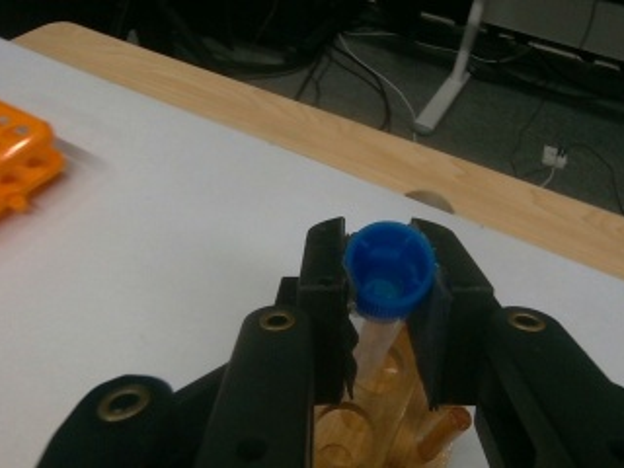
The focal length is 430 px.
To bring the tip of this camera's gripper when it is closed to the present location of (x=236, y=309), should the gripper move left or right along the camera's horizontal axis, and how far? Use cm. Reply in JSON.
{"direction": "left", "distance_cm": 6.5}

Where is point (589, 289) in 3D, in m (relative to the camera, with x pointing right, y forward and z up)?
(0.205, 0.300, -0.041)

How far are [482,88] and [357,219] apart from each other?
1.527 meters

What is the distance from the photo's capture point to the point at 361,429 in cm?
15.4

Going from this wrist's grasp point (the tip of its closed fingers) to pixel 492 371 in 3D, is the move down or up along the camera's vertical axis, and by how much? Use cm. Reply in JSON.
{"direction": "down", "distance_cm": 1.7}

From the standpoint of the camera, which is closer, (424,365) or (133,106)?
(424,365)

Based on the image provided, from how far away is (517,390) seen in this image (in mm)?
57

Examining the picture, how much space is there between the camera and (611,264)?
0.339 metres

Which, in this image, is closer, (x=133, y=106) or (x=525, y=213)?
(x=525, y=213)

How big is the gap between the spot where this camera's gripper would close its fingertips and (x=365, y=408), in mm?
73

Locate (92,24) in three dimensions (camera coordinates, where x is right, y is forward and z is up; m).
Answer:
(-0.666, 1.319, 0.639)

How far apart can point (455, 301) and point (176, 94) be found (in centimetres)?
46.9

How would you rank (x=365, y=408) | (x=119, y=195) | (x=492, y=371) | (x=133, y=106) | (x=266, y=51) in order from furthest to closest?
(x=266, y=51) → (x=133, y=106) → (x=119, y=195) → (x=365, y=408) → (x=492, y=371)

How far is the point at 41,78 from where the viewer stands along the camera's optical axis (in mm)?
454

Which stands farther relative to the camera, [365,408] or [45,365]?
[45,365]

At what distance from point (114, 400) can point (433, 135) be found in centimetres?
148.9

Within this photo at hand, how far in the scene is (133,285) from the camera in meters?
0.297

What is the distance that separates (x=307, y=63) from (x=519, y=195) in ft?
4.799

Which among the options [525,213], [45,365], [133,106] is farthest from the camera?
[133,106]

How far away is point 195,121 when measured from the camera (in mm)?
415

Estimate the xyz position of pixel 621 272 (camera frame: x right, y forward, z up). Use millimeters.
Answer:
(254, 333, -31)

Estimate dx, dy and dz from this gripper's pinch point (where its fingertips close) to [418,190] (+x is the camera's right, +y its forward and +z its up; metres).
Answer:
(0.085, 0.279, 0.047)

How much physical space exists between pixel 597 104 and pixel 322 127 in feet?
5.309

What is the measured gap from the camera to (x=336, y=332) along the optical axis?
0.077 m

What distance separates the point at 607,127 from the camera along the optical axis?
4.861 feet

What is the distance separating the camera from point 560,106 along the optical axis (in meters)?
1.561

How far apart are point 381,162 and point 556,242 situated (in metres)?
0.173
